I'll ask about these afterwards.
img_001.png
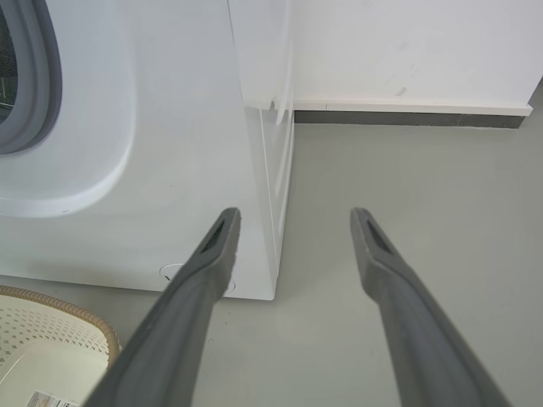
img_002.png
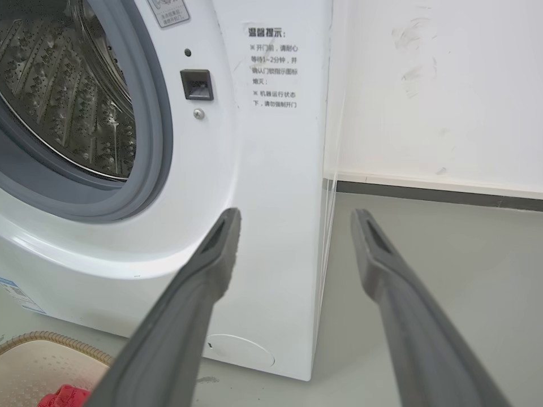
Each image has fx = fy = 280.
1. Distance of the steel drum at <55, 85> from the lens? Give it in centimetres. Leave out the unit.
52.5
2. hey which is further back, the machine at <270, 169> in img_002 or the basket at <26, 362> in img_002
basket
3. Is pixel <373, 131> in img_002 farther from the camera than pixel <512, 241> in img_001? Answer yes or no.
Yes
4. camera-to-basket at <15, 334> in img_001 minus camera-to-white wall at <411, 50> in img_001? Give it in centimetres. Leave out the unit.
-23.6
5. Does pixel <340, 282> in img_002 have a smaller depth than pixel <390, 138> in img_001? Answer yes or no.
Yes
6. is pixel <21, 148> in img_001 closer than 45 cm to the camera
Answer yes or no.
Yes
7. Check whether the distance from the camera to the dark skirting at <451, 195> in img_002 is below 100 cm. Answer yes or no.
Yes
